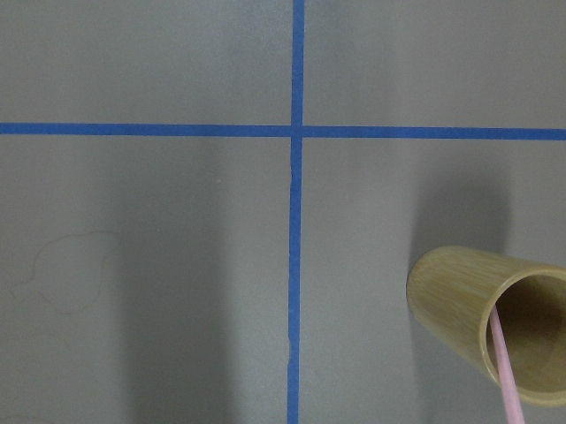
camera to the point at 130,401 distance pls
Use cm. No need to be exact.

Roughly 36 cm.

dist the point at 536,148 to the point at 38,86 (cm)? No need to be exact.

Roughly 44 cm.

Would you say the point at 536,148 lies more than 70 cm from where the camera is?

No.

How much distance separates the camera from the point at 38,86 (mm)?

Roughly 353 mm.

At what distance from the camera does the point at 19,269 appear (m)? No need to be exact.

Roughly 0.36 m.

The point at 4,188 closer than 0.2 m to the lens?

No.

